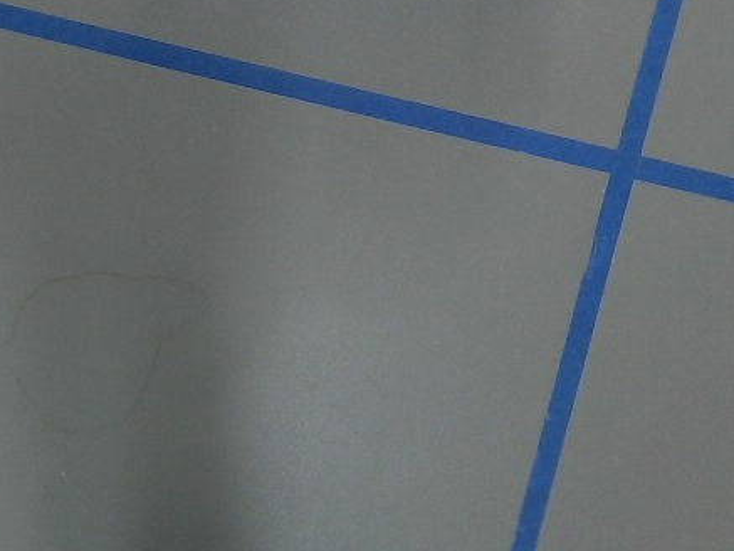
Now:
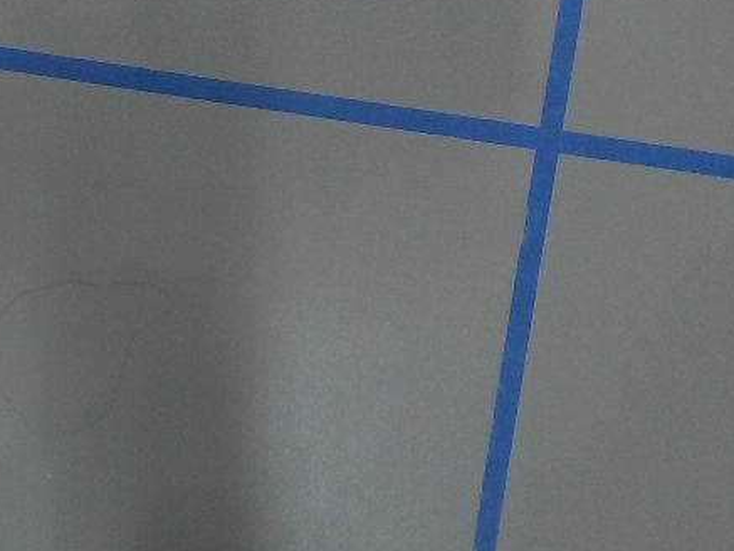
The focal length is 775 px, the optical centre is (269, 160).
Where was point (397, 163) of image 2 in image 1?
[462, 175]
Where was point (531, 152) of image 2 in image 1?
[605, 175]
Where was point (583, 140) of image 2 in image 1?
[663, 168]
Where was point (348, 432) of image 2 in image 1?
[384, 453]
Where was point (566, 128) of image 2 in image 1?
[645, 153]
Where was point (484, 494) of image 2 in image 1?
[520, 528]
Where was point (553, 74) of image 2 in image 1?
[637, 95]
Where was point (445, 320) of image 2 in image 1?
[498, 344]
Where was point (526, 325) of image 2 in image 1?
[582, 356]
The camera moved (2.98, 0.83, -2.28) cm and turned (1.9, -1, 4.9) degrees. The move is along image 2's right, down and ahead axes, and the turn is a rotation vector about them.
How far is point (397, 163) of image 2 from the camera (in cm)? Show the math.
Same point in image 1: (462, 175)
Lens distortion: small
Corrected for the turn = (462, 175) rotated by (-1.9, 1, -4.9) degrees = (478, 184)
Disparity in x = 478 - 397 = 81 px
Pixels from centre = 478 - 269 = 209 px
Depth = (focal length * move right - pixels from centre * move ahead) / disparity = (775 * 2.98 - 209 * (-2.28)) / 81 = (2309.5 - (-476.52)) / 81 = 2786.02 / 81 = 34.4 cm
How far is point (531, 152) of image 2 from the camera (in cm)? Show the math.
Same point in image 1: (605, 175)
Lens distortion: small
Corrected for the turn = (605, 175) rotated by (-1.9, 1, -4.9) degrees = (623, 171)
Disparity in x = 623 - 531 = 92 px
Pixels from centre = 623 - 269 = 354 px
Depth = (focal length * move right - pixels from centre * move ahead) / disparity = (775 * 2.98 - 354 * (-2.28)) / 92 = (2309.5 - (-807.12)) / 92 = 3116.62 / 92 = 33.9 cm
